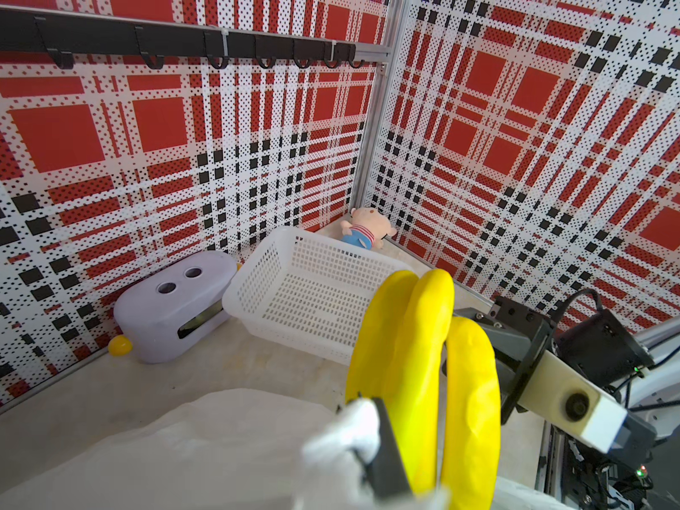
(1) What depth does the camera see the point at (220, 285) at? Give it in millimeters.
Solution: 548 mm
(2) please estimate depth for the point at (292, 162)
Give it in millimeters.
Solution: 713 mm
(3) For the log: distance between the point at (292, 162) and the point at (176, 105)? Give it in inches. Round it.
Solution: 12 in
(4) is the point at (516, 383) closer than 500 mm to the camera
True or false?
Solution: True
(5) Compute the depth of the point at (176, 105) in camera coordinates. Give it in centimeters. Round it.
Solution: 45 cm
